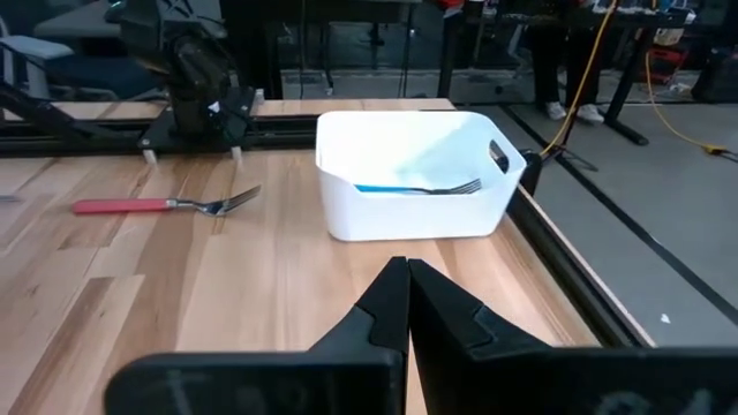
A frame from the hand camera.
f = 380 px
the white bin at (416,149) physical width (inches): 7
